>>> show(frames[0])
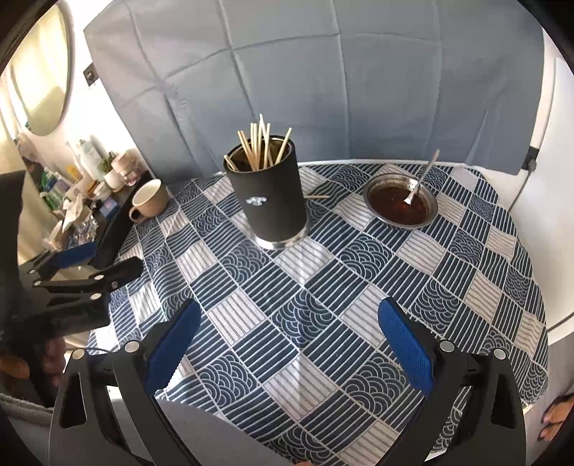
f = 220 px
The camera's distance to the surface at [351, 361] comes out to 25.7 cm.
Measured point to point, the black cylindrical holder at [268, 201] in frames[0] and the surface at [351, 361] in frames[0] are 25.3 cm apart.
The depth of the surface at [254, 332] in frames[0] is 30.8 cm.
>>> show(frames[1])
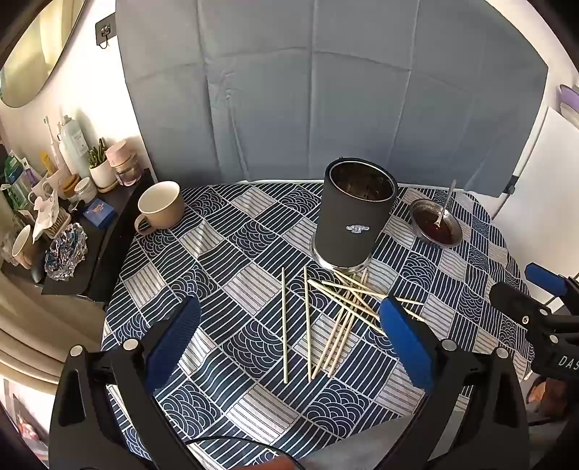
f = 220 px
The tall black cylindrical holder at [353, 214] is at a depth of 28.4 cm.
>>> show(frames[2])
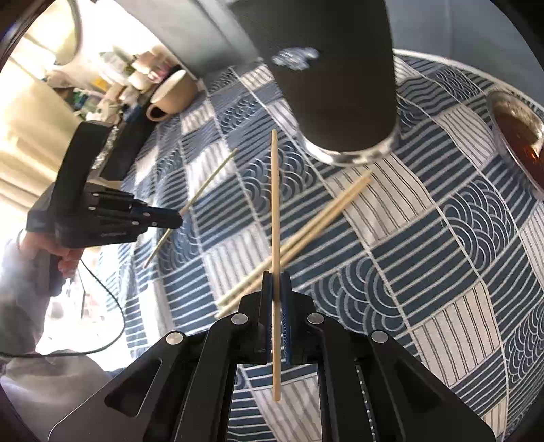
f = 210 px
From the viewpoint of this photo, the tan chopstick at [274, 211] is 13.3 cm away.
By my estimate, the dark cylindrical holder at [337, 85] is 11.0 cm from the camera.
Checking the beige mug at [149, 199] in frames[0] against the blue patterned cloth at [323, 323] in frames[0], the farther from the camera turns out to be the beige mug.
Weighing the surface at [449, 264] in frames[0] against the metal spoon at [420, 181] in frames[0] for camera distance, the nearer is the surface at [449, 264] in frames[0].
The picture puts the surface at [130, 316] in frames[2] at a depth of 24.5 cm.
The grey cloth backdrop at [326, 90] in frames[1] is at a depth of 35.5 cm.
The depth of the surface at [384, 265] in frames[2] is 14.2 cm.
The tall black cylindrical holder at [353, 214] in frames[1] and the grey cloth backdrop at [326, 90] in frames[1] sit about 25.9 cm from each other.
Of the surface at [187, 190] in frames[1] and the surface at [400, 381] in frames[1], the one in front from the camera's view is the surface at [400, 381] in frames[1].
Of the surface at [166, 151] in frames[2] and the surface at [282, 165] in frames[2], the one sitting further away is the surface at [166, 151] in frames[2].
